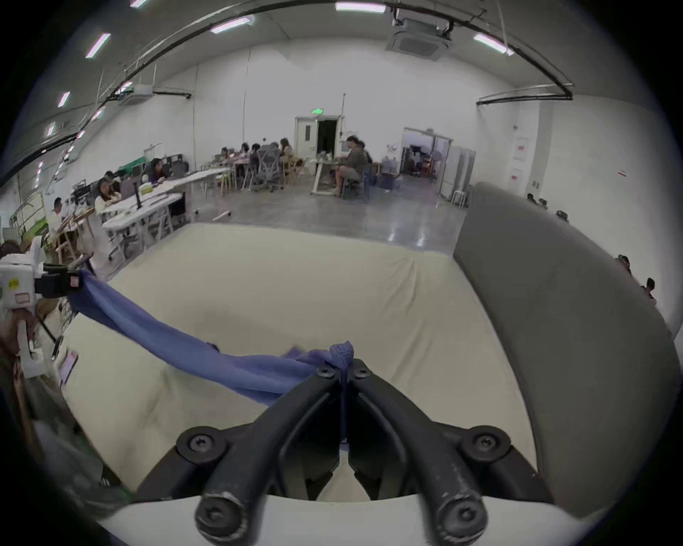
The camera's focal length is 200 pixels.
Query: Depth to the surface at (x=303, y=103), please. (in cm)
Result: The camera is 490.0 centimetres from the surface at (x=303, y=103).
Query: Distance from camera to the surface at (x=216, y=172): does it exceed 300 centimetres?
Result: no
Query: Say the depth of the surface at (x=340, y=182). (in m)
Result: That's 3.856 metres.
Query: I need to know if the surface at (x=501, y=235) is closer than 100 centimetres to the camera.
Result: yes
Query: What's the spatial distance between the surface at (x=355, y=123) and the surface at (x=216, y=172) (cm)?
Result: Estimated: 510.5 centimetres.
